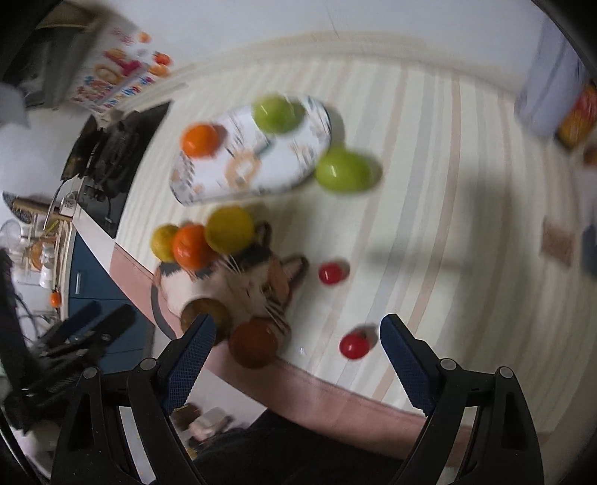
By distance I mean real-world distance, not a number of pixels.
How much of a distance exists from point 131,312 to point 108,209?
1.817 feet

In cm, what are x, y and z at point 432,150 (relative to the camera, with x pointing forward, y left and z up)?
(22.7, -16.5, 12.6)

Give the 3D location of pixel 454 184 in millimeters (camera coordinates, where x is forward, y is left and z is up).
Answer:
(214, -183, 80)

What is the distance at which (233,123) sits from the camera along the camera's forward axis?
32.2 centimetres

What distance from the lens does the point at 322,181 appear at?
231 mm

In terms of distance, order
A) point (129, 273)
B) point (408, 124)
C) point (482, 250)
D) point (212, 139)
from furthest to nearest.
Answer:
point (129, 273), point (212, 139), point (408, 124), point (482, 250)

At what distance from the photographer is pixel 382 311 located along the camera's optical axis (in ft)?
0.75

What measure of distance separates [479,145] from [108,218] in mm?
813

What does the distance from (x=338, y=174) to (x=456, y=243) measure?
0.15 meters

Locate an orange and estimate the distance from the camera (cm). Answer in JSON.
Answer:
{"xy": [192, 247], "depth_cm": 27.6}

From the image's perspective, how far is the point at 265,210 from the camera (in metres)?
0.29

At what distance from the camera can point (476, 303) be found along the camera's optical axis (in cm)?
19.0

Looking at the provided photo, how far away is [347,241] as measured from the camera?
253mm

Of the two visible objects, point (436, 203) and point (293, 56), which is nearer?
point (436, 203)

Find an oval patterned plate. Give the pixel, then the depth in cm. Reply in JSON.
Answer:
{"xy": [224, 179], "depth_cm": 32.0}

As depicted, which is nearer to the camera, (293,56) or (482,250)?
(482,250)

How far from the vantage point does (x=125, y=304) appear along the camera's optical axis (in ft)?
0.49

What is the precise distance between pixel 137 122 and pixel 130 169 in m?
0.13

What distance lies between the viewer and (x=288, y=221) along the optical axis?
28.1cm

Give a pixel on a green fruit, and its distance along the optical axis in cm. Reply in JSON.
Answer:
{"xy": [278, 112], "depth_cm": 24.7}
